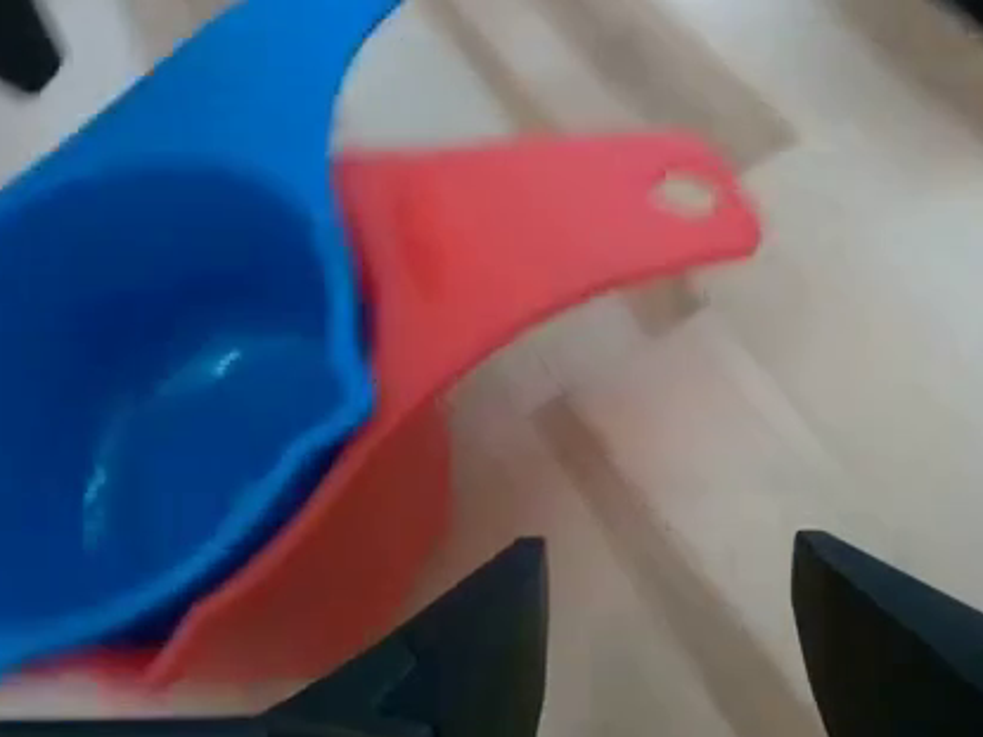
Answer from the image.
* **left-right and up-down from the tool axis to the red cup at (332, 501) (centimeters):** left by 4.3 and up by 1.5
